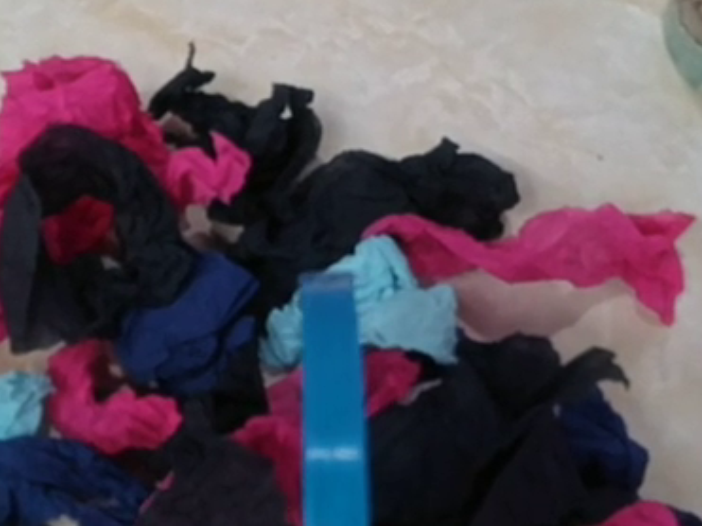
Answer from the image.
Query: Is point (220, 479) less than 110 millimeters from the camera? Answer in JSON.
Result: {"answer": false}
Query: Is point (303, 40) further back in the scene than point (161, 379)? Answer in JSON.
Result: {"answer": true}
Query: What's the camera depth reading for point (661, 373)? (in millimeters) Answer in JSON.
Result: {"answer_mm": 288}
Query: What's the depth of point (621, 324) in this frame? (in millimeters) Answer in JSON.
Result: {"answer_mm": 294}
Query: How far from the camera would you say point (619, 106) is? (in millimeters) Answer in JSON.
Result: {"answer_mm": 329}
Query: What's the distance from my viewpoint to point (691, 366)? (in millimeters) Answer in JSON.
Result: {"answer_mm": 289}
